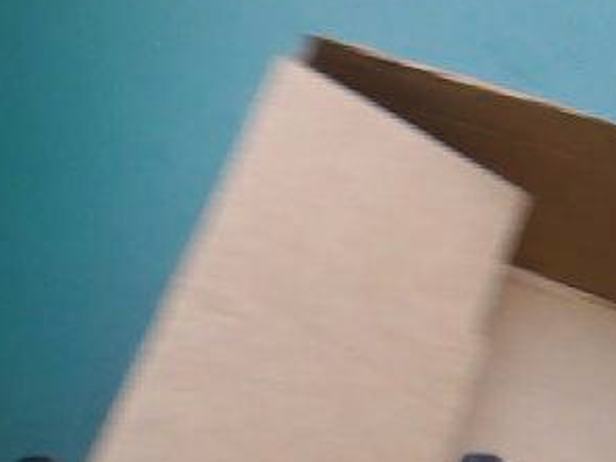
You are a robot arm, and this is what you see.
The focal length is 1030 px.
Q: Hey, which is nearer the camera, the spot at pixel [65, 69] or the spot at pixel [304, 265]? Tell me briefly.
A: The closer one is the spot at pixel [304, 265].
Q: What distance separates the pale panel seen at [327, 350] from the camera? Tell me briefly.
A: Estimated at 33.0 centimetres.
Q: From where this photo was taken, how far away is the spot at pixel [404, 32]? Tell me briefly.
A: Estimated at 51.6 centimetres.
